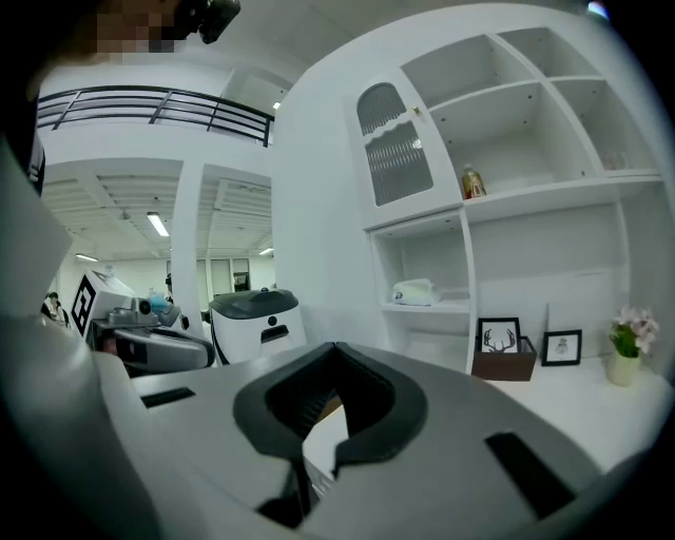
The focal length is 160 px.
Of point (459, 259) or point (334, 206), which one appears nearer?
point (459, 259)

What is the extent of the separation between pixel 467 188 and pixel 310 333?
1315 millimetres

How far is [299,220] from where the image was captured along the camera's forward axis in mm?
1278

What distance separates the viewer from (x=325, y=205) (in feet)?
3.41

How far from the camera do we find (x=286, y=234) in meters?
1.44

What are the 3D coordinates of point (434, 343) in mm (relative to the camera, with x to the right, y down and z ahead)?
(395, 315, 563)

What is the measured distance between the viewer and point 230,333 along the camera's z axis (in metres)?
0.68

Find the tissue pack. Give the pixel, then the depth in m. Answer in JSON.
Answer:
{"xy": [412, 292], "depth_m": 0.435}

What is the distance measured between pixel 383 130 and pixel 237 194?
2491 millimetres

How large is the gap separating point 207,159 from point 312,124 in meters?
1.12

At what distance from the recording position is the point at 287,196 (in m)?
1.42

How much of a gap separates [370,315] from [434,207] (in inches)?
24.73

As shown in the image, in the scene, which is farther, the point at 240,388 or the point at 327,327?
the point at 327,327

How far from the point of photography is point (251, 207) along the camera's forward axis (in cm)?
259.3

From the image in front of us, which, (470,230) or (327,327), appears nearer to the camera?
(470,230)

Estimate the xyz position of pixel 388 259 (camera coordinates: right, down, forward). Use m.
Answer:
(0.180, -0.025, 0.554)

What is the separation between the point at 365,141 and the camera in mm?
473

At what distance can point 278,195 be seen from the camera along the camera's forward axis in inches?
61.19
